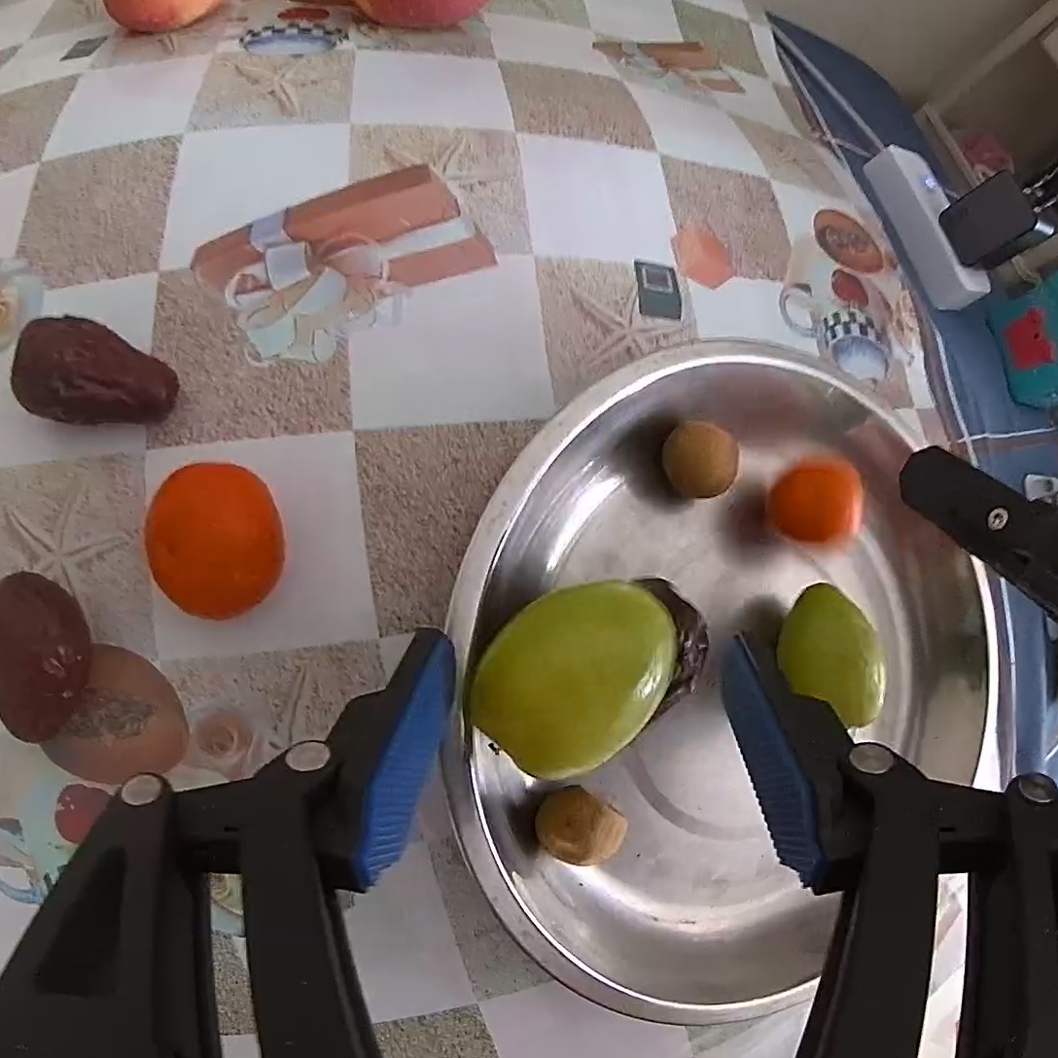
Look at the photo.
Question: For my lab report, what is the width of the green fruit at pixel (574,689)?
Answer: 1.9 inches.

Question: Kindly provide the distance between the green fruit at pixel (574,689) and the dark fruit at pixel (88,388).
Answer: 5.8 inches.

